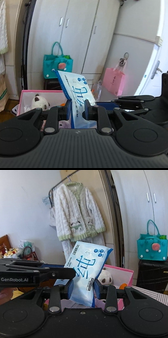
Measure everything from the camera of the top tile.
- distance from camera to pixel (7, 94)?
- 913 millimeters.
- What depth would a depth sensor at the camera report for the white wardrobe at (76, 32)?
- 953 millimeters.
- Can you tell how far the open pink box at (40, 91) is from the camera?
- 372 millimeters.
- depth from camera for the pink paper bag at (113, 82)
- 1116 millimeters.
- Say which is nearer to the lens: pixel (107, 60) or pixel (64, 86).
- Pixel (64, 86).
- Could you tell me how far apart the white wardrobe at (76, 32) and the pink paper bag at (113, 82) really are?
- 718 millimeters.
